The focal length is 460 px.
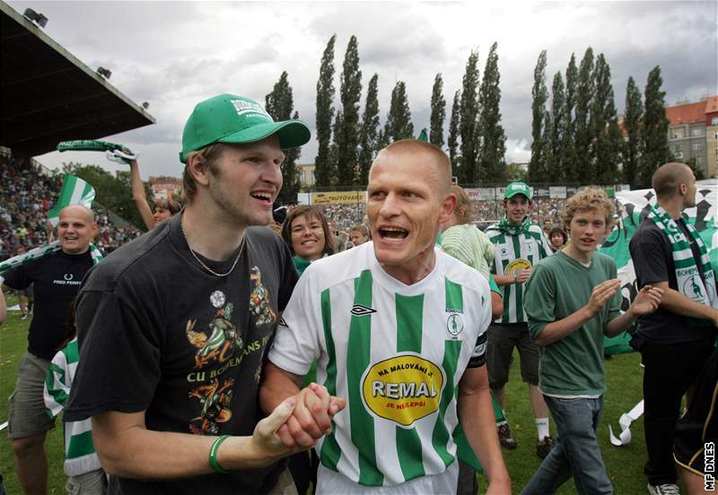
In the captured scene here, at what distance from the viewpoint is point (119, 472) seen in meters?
1.55

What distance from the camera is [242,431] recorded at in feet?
6.18

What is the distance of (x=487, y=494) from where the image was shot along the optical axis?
5.95ft

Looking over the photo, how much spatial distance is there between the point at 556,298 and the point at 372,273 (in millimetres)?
1965

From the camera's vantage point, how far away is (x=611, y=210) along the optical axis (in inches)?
138

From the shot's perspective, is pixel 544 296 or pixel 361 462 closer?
pixel 361 462

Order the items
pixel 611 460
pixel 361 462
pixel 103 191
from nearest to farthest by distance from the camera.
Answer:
pixel 361 462 → pixel 611 460 → pixel 103 191

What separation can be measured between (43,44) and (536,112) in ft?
130

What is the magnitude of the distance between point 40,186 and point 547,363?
41.8 meters

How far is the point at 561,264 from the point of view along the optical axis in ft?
11.1

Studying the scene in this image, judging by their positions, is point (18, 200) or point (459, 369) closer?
point (459, 369)

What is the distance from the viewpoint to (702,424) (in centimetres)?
262

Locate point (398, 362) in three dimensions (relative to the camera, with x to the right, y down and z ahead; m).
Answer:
(0.16, 0.46, 1.84)

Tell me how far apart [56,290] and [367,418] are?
326 centimetres

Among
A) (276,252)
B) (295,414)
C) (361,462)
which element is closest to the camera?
(295,414)

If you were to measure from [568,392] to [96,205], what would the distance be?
142ft

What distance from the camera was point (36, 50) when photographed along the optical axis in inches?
802

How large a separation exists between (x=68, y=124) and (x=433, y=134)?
29205mm

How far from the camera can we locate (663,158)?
138ft

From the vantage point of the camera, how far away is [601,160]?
4256 cm

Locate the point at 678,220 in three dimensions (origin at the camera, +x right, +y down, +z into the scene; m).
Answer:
(2.62, -0.23, 3.79)

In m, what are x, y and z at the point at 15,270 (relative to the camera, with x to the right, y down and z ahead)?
(-2.92, 0.19, 3.92)

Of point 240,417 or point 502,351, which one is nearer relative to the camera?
point 240,417
